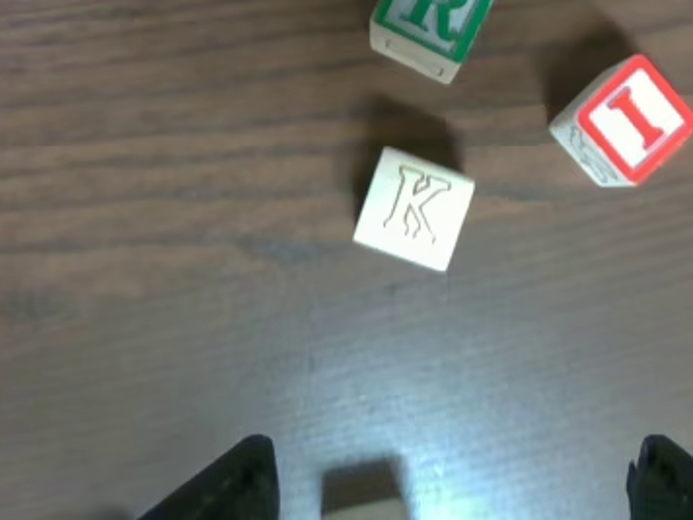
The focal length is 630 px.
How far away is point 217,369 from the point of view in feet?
0.750

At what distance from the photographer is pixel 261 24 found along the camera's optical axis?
21.6 centimetres

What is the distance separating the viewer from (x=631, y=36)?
0.686ft

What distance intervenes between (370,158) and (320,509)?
0.413 ft

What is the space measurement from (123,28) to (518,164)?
0.139m

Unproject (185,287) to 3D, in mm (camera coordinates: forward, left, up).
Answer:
(226, 53, -9)

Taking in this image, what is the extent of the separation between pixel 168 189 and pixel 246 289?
0.137 ft

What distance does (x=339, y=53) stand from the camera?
0.706 feet

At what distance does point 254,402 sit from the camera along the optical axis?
0.752ft

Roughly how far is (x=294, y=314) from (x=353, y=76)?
84 mm

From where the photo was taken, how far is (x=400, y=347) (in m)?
0.225

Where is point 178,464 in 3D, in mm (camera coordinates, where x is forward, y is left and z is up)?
(233, 57, -71)

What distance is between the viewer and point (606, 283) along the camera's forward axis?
21.9 cm

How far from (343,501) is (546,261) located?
11.3 cm

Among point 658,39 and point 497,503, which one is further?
point 497,503

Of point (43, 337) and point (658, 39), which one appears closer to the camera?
point (658, 39)

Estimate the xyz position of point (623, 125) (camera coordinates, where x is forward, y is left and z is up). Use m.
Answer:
(0.184, -0.085, 0.042)

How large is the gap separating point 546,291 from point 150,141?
0.474ft

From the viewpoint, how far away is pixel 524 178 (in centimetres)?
21.6

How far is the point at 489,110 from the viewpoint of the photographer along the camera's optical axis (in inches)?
8.45
